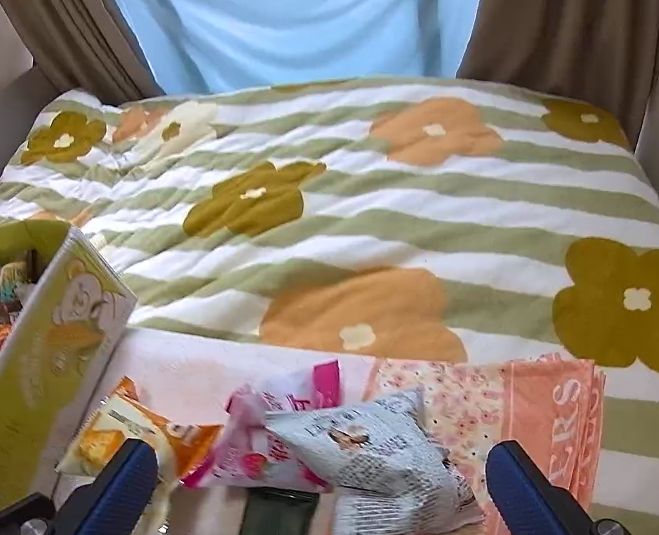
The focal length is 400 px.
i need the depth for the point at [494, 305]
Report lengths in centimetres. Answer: It's about 49.5 cm away.
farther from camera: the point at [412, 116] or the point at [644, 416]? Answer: The point at [412, 116], I'd say.
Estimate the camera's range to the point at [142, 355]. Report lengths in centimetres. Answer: About 33.2 cm from the camera.
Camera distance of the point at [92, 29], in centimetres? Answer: About 102.3 cm from the camera.
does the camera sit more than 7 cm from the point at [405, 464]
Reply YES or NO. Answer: YES
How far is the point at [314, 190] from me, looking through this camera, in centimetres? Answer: Around 71.0 cm.
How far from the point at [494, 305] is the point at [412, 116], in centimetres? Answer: It's about 49.9 cm.
